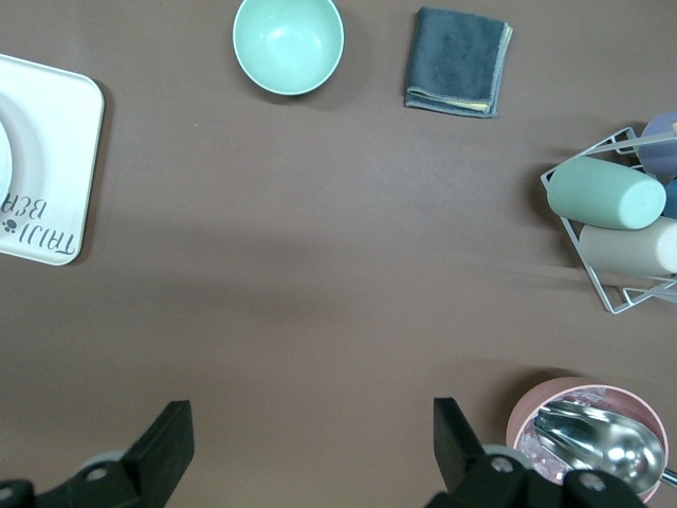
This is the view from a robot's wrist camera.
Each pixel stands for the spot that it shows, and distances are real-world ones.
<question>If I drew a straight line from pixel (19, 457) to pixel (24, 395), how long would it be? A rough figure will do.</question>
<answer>10 cm</answer>
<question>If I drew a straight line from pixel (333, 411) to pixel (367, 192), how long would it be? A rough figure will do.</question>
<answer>33 cm</answer>
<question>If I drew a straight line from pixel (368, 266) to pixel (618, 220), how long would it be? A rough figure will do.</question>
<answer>30 cm</answer>
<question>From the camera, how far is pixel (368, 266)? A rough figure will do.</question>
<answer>58 cm</answer>
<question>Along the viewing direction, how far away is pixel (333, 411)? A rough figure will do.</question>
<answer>61 cm</answer>
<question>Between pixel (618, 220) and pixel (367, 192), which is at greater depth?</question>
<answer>Pixel (367, 192)</answer>
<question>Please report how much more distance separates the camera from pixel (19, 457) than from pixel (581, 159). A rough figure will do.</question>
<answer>14 cm</answer>
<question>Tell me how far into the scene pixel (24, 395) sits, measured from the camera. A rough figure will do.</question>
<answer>61 cm</answer>
